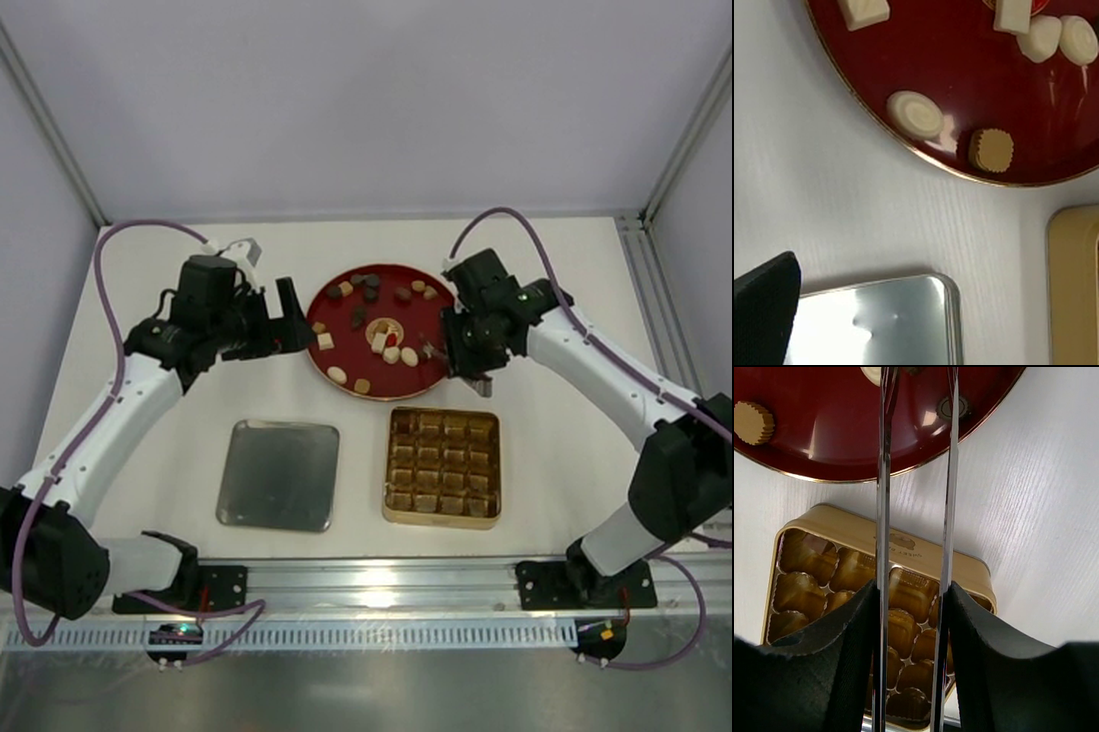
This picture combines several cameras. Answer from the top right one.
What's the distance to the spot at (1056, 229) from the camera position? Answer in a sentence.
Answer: Along the camera's viewing axis, the spot at (1056, 229) is 37.1 centimeters out.
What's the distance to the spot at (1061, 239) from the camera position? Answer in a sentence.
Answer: Along the camera's viewing axis, the spot at (1061, 239) is 36.3 centimeters out.
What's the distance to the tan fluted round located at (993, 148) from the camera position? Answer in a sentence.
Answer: Along the camera's viewing axis, the tan fluted round located at (993, 148) is 33.6 centimeters out.
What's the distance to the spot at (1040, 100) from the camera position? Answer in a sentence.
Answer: Along the camera's viewing axis, the spot at (1040, 100) is 36.6 centimeters out.
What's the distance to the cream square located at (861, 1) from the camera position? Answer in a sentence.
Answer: Along the camera's viewing axis, the cream square located at (861, 1) is 30.6 centimeters out.
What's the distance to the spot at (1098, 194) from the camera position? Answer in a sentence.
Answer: Along the camera's viewing axis, the spot at (1098, 194) is 39.4 centimeters out.
